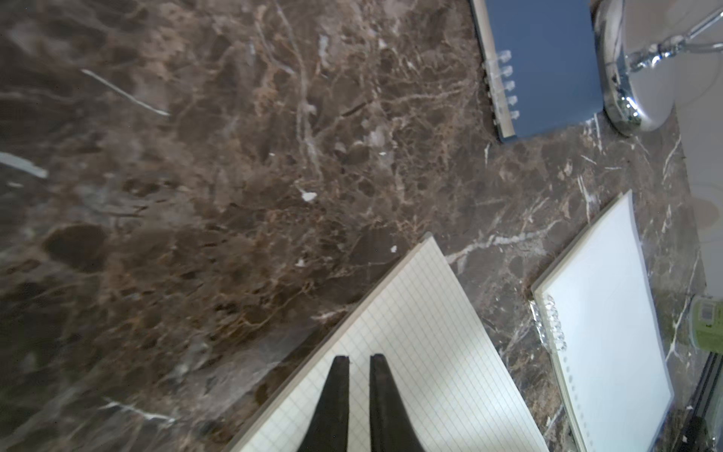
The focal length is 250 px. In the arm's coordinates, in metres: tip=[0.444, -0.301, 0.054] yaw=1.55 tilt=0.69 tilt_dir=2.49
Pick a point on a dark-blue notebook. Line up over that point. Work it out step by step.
Dark-blue notebook: at (536, 36)
Where the gripper would land: (328, 336)
Gap right in the image ≈ 0.163 m
Gap up in the image ≈ 0.192 m
Image right, in the arm's axes = (cos(yaw), sin(yaw)) = (cos(1.55), sin(1.55)) = (0.021, 1.000)
Image up, in the arm's axes = (-sin(yaw), cos(yaw)) = (-1.000, 0.021)
Move = gap right × image right + gap up × image up = 0.163 × (0.021, 1.000) + 0.192 × (-1.000, 0.021) = (-0.189, 0.167) m
Target = tip + move = (0.444, -0.301) + (-0.189, 0.167) = (0.255, -0.134) m
Distance to move = √((-0.189)² + 0.167²) = 0.252 m
Lined up before the move (within 0.02 m)? 0.252 ≥ 0.02, so no
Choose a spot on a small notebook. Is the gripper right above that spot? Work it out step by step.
Small notebook: at (415, 321)
Where the gripper would land: (328, 336)
Gap right in the image ≈ 0.055 m
Gap up in the image ≈ 0.000 m
Image right, in the arm's axes = (cos(yaw), sin(yaw)) = (cos(1.55), sin(1.55)) = (0.021, 1.000)
Image up, in the arm's axes = (-sin(yaw), cos(yaw)) = (-1.000, 0.021)
Move = gap right × image right + gap up × image up = 0.055 × (0.021, 1.000) + 0.000 × (-1.000, 0.021) = (0.001, 0.055) m
Target = tip + move = (0.444, -0.301) + (0.001, 0.055) = (0.445, -0.246) m
Distance to move = √(0.001² + 0.055²) = 0.055 m
Lined up (within 0.02 m)? 0.055 ≥ 0.02, so no
